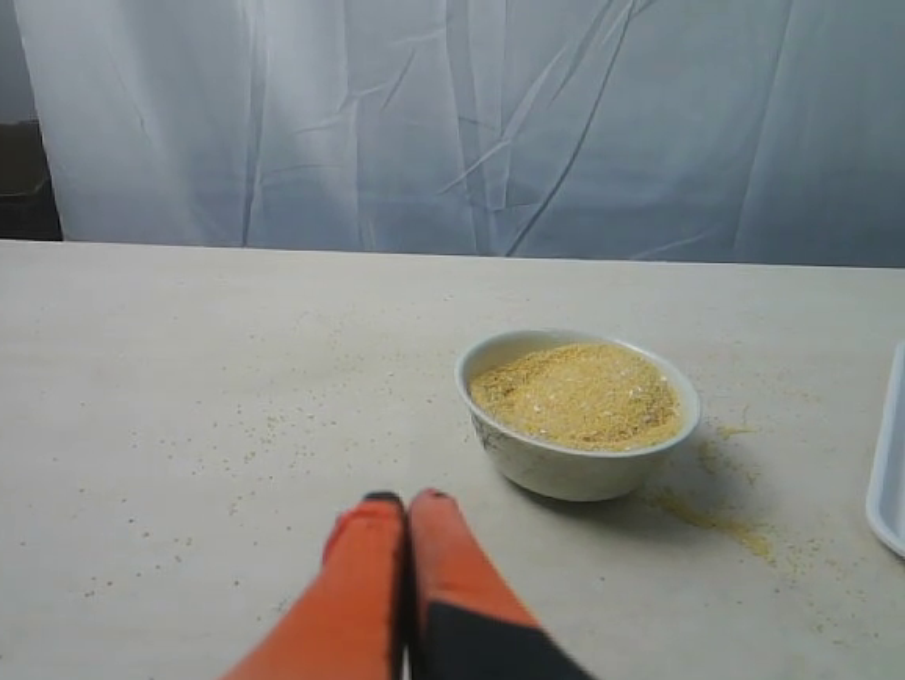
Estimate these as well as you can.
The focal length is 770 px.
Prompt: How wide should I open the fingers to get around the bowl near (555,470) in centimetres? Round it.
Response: Roughly 11 cm.

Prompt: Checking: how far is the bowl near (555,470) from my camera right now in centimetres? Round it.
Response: Roughly 37 cm.

